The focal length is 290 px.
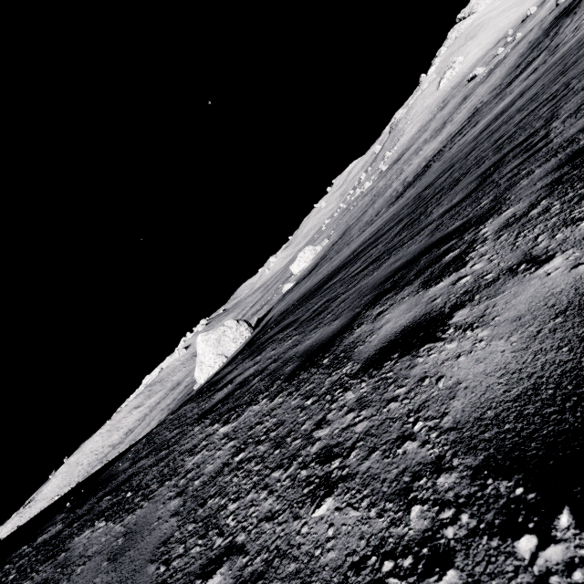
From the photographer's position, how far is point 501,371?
3.56 ft

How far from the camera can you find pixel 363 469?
1.15 m

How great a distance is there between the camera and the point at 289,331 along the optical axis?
5.63 m

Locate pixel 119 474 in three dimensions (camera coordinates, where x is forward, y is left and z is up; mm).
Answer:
(4188, 2467, -2611)

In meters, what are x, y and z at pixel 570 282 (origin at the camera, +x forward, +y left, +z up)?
(1.23, -1.17, 0.04)

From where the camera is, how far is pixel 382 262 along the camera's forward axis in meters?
5.31

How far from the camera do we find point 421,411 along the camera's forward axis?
120 cm

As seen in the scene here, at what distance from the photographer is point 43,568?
256 cm

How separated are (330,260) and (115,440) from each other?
69.9 metres

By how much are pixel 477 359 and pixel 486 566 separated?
2.45ft

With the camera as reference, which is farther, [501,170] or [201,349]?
[201,349]

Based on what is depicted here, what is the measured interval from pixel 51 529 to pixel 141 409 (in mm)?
82525

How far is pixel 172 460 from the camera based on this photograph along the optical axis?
3139 millimetres

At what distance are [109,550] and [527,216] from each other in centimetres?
381

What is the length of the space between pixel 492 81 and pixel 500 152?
4262cm

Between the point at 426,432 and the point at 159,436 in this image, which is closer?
the point at 426,432

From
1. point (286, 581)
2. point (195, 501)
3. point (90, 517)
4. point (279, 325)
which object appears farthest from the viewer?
point (279, 325)

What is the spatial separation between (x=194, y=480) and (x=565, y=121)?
22.1 feet

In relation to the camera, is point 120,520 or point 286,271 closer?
point 120,520

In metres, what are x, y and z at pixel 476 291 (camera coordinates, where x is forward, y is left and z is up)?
(1.70, -1.08, 0.00)

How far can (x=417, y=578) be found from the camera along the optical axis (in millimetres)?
724

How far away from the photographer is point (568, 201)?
1862 mm

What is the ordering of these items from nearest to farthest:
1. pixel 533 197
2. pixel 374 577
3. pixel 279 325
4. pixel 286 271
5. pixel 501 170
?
1. pixel 374 577
2. pixel 533 197
3. pixel 501 170
4. pixel 279 325
5. pixel 286 271
